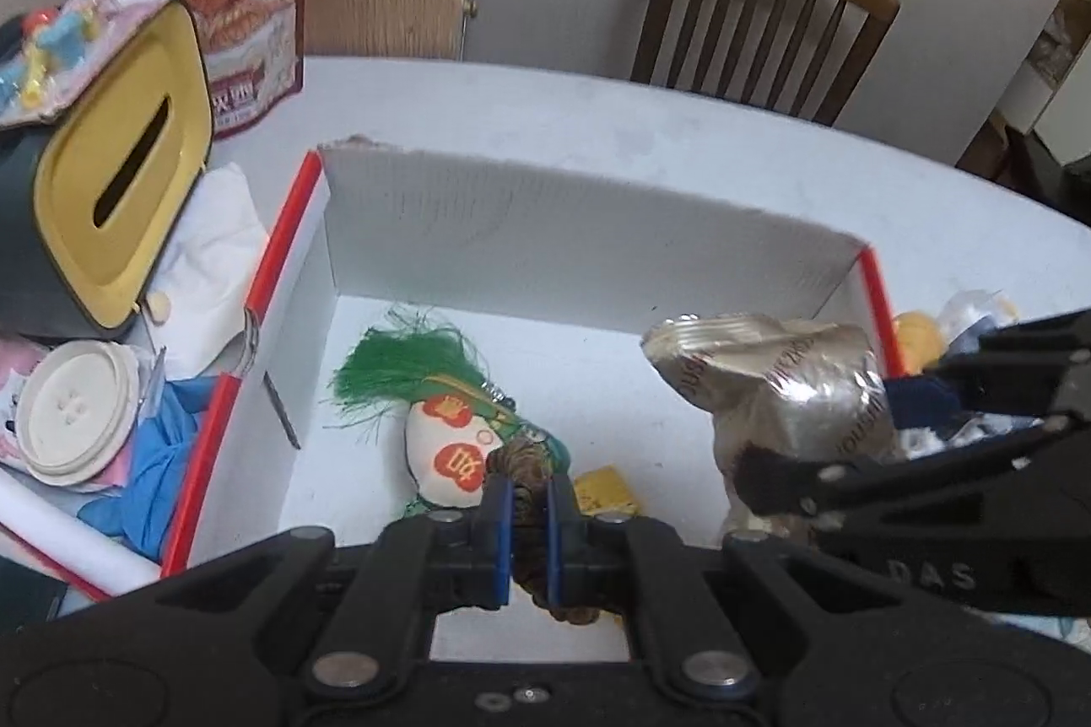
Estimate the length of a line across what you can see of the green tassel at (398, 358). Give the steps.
Real size ≈ 6.9 cm
Opposite edges: (335, 374), (467, 341)
Apparent size = sqrt((467 - 335)^2 + (374 - 341)^2) = 136 px
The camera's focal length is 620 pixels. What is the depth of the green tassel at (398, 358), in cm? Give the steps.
Depth = focal length * real size / apparent size = 620 * 6.9 / 136 = 31.5 cm
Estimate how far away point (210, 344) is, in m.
0.29
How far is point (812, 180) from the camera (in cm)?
44.4
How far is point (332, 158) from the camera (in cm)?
24.2
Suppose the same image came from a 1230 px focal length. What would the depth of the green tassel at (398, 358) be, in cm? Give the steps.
Depth = focal length * real size / apparent size = 1230 * 6.9 / 136 = 62.4 cm
